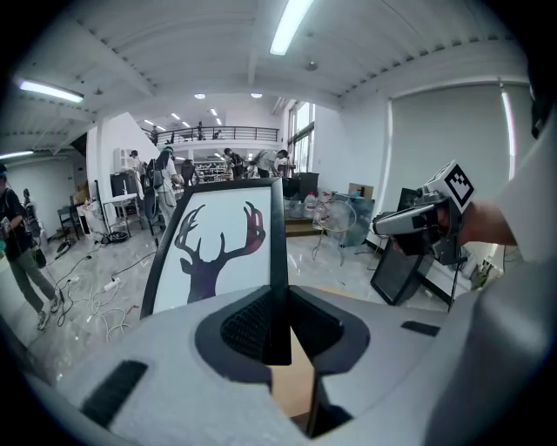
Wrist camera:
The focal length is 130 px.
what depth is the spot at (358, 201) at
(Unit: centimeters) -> 179.3 centimeters
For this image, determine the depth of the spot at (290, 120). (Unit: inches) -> 219.5 inches
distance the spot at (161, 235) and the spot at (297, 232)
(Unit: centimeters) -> 260.9 centimeters
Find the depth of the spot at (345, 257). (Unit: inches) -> 70.2 inches
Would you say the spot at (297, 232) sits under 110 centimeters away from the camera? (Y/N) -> N
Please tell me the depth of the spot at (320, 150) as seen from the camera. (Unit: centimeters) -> 341.1 centimeters
